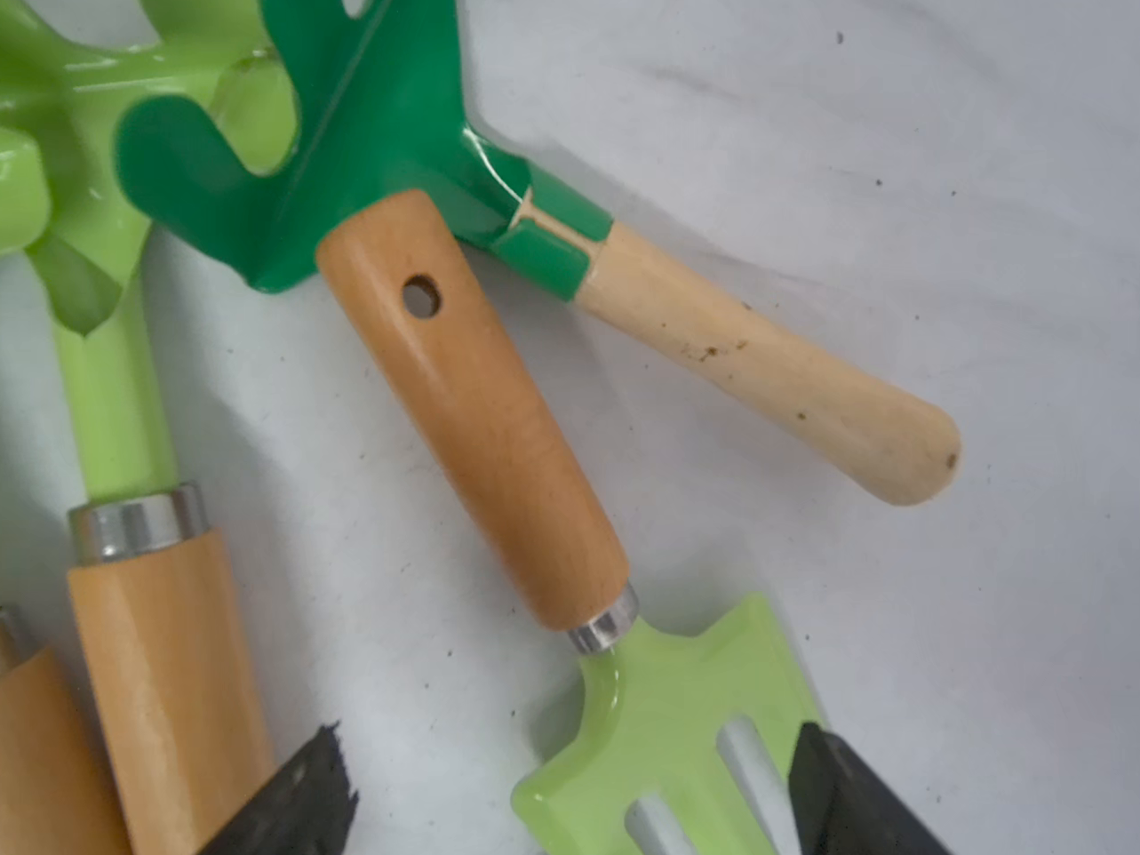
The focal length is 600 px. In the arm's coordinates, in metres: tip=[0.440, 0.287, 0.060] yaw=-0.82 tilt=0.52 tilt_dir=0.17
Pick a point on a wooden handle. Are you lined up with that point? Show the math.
Wooden handle: pixel (448, 358)
Spot straight below the gripper: (526, 662)
Error right in the image ≈ -0.019 m
Error up in the image ≈ 0.062 m
Image right, in the arm's axes = (cos(yaw), sin(yaw)) = (cos(-0.82), sin(-0.82)) = (0.682, -0.731)
Image up, in the arm's axes = (-sin(yaw), cos(yaw)) = (0.731, 0.682)
Move = error right × image right + error up × image up = -0.019 × (0.682, -0.731) + 0.062 × (0.731, 0.682) = (0.032, 0.056) m
New position = tip + move = (0.440, 0.287) + (0.032, 0.056) = (0.472, 0.343) m
Distance to move = √(0.032² + 0.056²) = 0.064 m
Lined up (within 0.02 m)? 0.064 ≥ 0.02, so no
